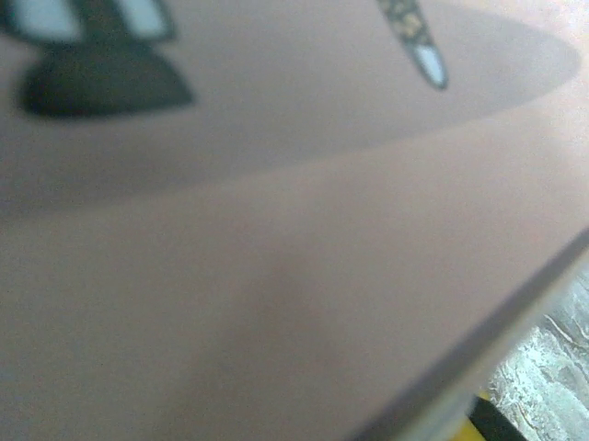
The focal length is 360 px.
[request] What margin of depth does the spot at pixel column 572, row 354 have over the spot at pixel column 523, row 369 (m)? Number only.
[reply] 0.025
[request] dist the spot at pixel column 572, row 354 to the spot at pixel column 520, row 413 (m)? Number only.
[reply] 0.062
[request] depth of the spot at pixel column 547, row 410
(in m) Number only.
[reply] 0.162
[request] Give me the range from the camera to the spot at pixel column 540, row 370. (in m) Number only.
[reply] 0.168
